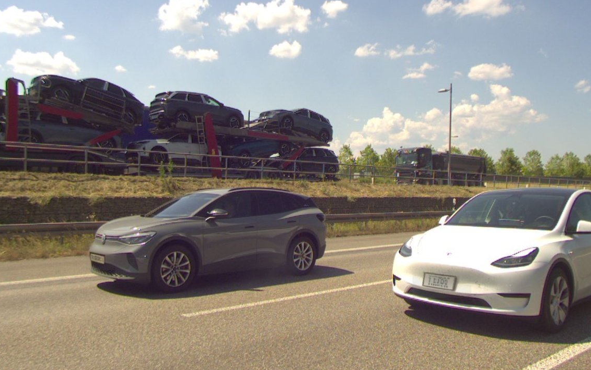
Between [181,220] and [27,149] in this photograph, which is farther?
[27,149]

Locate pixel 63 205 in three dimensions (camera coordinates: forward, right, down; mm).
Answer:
(15415, -7081, 591)

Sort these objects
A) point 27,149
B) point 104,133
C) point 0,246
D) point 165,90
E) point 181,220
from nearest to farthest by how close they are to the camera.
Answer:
point 181,220 < point 0,246 < point 27,149 < point 104,133 < point 165,90

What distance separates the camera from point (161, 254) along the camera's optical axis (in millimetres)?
7740

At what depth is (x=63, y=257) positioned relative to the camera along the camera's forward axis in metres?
11.5

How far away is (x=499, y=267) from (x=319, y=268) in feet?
15.1

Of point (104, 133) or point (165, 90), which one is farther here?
point (165, 90)

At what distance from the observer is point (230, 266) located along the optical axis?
863cm

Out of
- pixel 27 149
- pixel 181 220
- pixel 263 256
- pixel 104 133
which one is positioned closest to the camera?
pixel 181 220

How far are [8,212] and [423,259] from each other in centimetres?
1257

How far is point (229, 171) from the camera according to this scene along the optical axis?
2465 centimetres

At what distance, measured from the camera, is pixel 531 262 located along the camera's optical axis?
571 cm

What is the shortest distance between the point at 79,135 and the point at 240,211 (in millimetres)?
13779

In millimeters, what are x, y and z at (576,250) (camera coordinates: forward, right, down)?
(6122, 3225, 731)

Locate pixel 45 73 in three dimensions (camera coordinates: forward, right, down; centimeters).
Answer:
(1917, -951, -405)

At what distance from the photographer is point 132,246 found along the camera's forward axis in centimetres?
800

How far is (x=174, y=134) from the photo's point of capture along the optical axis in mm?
22912

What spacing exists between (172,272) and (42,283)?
2.32 metres

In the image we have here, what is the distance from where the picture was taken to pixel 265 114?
27.6 metres

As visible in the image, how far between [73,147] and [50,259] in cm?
920

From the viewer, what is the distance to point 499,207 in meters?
8.38

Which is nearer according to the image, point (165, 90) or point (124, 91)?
point (124, 91)

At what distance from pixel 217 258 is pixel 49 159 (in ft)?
36.1
